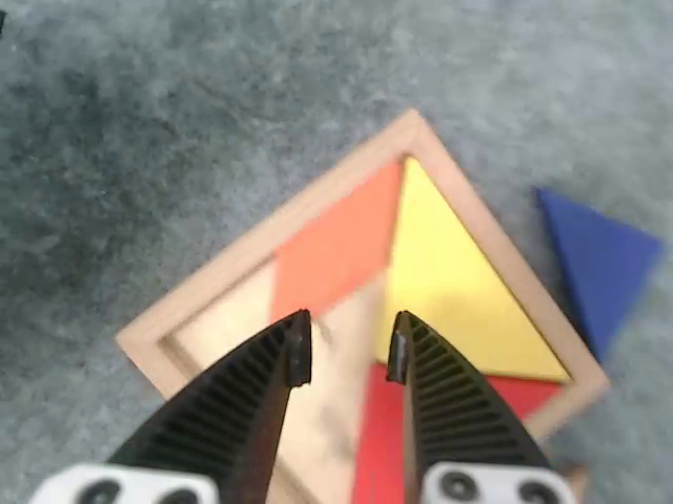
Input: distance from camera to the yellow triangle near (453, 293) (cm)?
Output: About 15.9 centimeters
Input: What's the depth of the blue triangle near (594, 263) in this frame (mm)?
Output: About 164 millimeters
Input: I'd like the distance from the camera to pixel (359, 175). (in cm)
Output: About 15.5 centimeters
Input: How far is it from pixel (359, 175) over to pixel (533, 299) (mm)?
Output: About 73 millimeters
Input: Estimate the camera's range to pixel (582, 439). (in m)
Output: About 0.178 meters
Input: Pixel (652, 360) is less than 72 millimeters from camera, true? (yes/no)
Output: No
